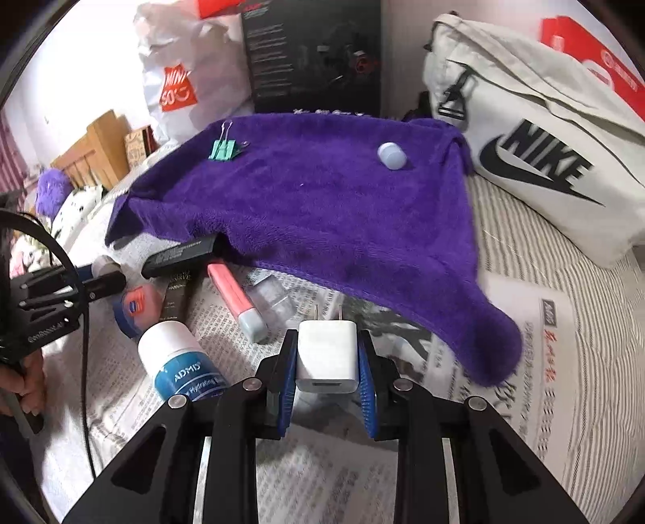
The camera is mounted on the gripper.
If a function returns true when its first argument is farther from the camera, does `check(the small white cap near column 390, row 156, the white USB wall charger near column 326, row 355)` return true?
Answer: Yes
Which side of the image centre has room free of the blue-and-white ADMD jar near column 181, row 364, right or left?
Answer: Right
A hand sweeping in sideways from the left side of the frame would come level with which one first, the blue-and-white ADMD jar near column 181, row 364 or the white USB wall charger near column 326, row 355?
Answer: The blue-and-white ADMD jar
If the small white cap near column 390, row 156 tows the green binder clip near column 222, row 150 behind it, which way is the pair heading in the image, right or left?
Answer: Right
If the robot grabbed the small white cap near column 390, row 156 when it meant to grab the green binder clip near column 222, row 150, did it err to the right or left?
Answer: Right
